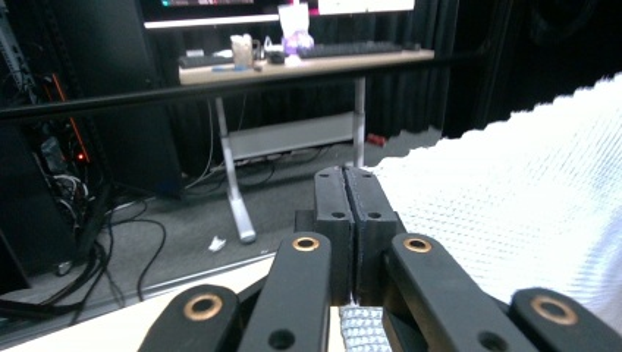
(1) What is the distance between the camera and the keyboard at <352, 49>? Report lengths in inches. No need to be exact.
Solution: about 54 inches
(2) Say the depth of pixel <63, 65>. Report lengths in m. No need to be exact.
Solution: about 1.47 metres
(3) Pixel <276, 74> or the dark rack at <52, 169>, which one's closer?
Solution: pixel <276, 74>
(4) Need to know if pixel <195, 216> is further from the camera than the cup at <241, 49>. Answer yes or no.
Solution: yes
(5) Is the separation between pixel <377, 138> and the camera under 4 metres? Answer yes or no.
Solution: yes
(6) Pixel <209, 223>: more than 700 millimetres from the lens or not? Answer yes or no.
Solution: yes
